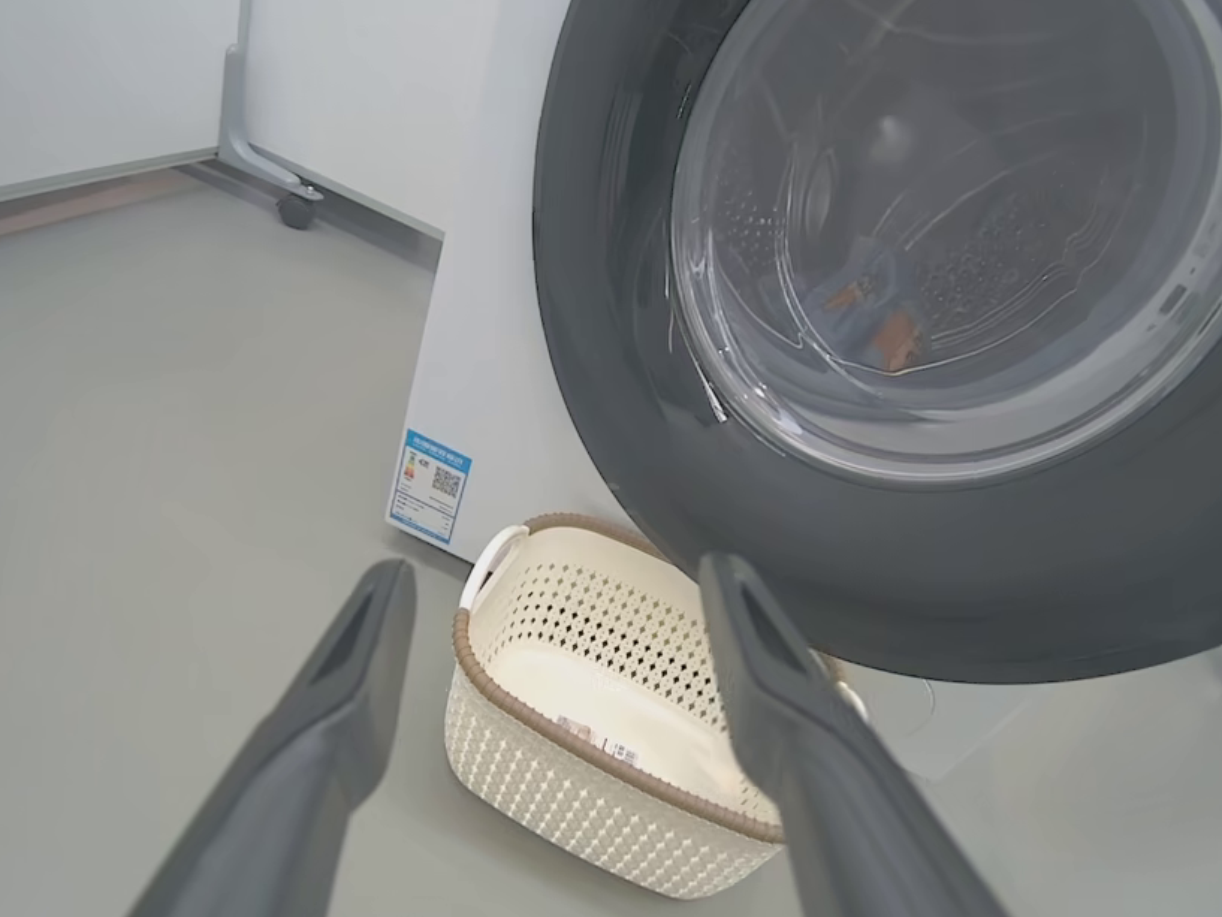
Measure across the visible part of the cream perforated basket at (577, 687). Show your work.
True span ≈ 25.1 cm
Endpoints: (520, 527), (649, 887)
Apparent span = √((649 - 520)² + (887 - 527)²) = 382 px
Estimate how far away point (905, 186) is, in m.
0.439
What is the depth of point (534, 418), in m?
0.567
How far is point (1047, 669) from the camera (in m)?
0.345
